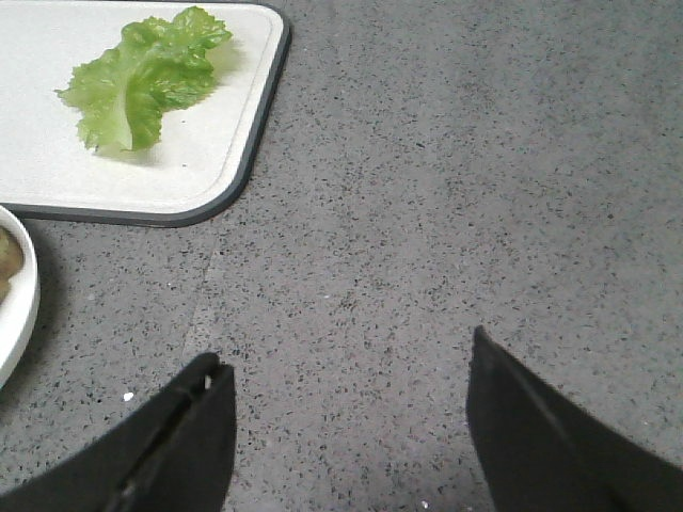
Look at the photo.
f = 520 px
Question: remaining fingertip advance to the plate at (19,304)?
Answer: Estimated 16.5 cm.

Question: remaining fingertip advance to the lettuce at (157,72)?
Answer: Estimated 31.0 cm.

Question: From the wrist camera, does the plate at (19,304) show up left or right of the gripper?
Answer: Left, I think.

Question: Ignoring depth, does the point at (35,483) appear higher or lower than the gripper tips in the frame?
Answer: The point at (35,483) is lower in the frame.

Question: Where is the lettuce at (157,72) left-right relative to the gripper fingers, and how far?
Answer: About 13.8 cm left.

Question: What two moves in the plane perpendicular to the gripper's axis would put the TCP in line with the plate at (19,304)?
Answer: It's 18.1 cm left and 6.4 cm down in the gripper's frame.

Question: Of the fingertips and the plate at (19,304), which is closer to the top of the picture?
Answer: The plate at (19,304) is closer to the top edge than the fingertips.

